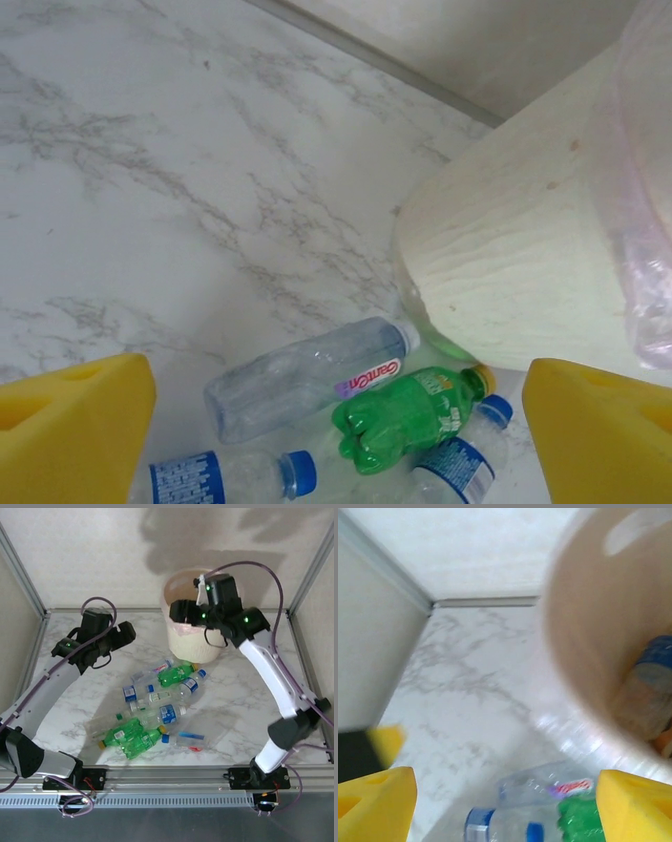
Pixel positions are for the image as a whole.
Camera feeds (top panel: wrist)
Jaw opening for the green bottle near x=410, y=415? 5.9 centimeters
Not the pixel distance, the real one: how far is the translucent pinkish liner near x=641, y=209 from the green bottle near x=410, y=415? 21.8 centimeters
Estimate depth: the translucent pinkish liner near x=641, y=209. 19.4 centimeters
